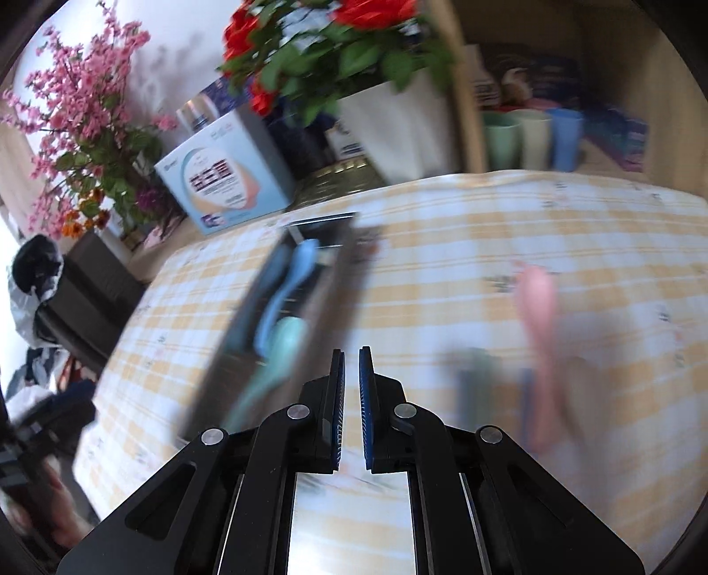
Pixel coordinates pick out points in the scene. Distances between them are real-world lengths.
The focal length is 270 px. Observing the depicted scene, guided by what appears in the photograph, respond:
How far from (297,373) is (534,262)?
0.239m

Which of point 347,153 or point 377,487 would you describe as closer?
point 377,487

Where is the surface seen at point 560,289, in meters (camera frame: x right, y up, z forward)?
(0.191, 0.005, 0.193)

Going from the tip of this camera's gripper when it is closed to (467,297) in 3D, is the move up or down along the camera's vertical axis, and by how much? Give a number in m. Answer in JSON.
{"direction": "up", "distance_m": 0.034}

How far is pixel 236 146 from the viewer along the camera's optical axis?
430 millimetres

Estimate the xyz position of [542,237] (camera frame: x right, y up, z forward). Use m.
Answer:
(0.207, 0.061, 0.236)

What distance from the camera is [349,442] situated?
18.0 centimetres

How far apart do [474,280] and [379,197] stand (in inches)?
7.85

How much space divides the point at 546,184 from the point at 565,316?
21.0 cm

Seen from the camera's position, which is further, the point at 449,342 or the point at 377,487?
the point at 449,342

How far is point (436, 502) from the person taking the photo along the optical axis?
4.4 cm

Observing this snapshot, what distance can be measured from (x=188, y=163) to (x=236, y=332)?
1.469ft

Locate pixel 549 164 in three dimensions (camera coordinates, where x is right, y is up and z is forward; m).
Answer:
(0.336, 0.218, 0.330)

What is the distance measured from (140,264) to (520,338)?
3.524ft

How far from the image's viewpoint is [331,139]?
574 mm

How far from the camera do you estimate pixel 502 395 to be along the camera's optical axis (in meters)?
0.162

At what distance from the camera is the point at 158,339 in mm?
357

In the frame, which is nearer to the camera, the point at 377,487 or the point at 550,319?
the point at 377,487

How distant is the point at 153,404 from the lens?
26.8cm

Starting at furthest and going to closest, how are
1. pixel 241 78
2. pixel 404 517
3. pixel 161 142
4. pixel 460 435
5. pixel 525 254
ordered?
1. pixel 161 142
2. pixel 241 78
3. pixel 525 254
4. pixel 404 517
5. pixel 460 435

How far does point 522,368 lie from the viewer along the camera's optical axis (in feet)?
0.551

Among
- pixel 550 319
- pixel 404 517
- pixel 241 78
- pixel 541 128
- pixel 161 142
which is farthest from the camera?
pixel 161 142

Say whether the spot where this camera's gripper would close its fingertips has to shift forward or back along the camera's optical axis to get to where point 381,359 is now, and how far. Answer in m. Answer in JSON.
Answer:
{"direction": "forward", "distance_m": 0.088}

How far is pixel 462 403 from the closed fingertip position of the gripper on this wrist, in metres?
0.097

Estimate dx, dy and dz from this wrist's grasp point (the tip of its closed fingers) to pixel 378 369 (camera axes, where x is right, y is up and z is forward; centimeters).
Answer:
(2.2, -2.4, 8.3)

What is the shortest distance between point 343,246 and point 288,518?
24.3cm

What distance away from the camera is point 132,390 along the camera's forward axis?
301 mm
